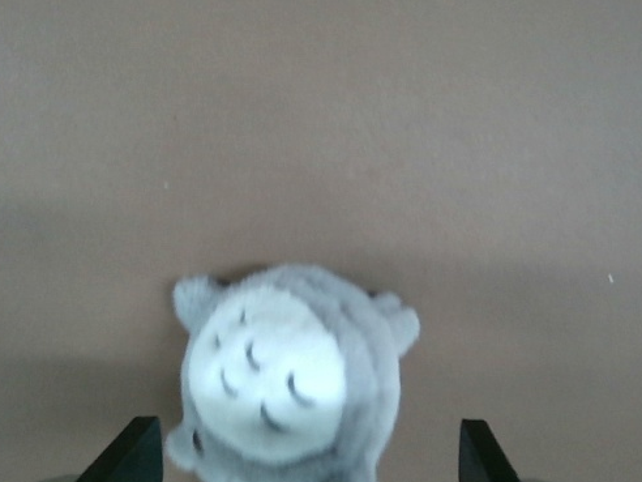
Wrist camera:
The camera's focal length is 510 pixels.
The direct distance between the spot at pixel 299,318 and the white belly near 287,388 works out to 2.3 cm.
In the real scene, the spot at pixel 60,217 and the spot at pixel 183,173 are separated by 5.3 cm, point to point.
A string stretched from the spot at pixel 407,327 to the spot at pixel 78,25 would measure 18.7 cm.
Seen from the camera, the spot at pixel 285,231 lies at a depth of 23.0 cm.
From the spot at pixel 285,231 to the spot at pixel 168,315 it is 6.3 cm.
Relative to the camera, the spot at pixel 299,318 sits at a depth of 16.6 cm.
